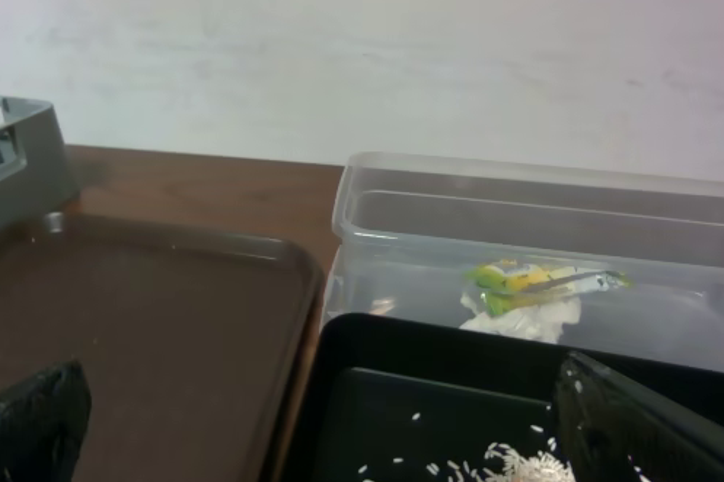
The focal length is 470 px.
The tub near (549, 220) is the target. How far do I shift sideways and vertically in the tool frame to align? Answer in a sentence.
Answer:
The alignment correction needed for the tub near (549, 220) in the gripper's own frame is 7.5 inches to the right and 3.3 inches down.
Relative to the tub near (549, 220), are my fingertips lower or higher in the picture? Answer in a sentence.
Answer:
The fingertips are lower in the picture.
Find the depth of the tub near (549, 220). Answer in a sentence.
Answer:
The picture puts the tub near (549, 220) at a depth of 15.0 inches.
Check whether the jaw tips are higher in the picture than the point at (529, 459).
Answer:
Yes.
